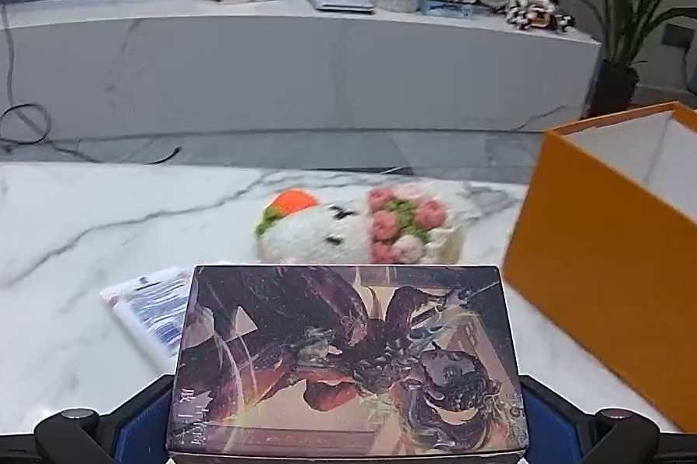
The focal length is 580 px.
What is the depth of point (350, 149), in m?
1.378
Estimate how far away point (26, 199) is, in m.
0.398
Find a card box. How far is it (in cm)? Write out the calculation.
Pixel: (347, 367)
Edge pixels: (175, 372), (518, 376)
Apparent size = √((518 - 175)² + (376 - 372)²) = 343 px
Real size ≈ 7.4 cm
Distance = focal length × real size / apparent size = 580 × 7.4 / 343 = 12.5 cm
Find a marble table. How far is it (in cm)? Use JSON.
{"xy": [37, 223], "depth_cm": 37.7}
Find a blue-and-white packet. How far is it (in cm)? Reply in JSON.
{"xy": [150, 300], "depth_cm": 31.5}
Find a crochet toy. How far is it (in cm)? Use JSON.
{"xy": [361, 223], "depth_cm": 31.1}
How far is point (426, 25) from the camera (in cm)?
133.6
